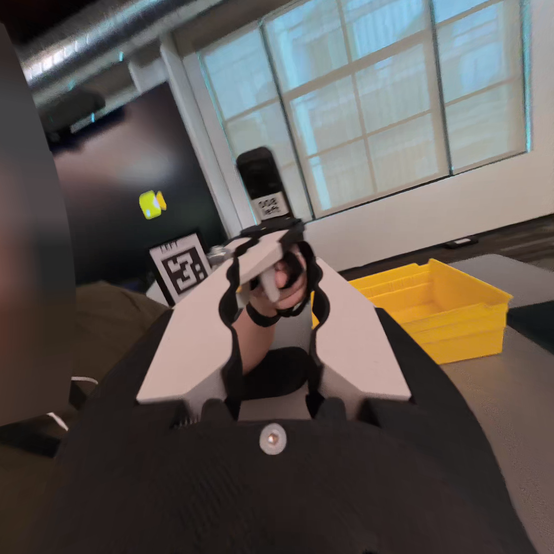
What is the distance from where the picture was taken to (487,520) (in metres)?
0.042

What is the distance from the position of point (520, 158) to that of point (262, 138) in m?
2.732

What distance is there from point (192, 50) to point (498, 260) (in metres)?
3.327

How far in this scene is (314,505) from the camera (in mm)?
41

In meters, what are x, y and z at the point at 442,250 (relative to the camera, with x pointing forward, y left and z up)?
(2.665, -1.894, 0.306)

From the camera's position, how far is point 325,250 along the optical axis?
115.45 inches

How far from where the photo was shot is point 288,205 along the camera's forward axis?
0.955 feet

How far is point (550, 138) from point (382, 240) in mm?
1794

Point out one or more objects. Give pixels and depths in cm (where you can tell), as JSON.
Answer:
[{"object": "desk", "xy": [494, 389], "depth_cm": 31.2}, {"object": "bin", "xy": [434, 312]}]

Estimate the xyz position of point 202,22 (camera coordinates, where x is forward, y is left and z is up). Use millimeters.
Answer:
(2301, 741, 2518)

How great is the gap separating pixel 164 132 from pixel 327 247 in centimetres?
208.7

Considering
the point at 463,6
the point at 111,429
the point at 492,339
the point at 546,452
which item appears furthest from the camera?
the point at 463,6

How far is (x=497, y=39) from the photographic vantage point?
2.196m

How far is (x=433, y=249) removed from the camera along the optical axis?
110.22 inches

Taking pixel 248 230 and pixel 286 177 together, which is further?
pixel 286 177

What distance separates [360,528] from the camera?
0.128 feet

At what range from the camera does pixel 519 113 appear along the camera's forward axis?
2344 millimetres

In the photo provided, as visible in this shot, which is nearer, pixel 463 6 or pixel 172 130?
pixel 172 130
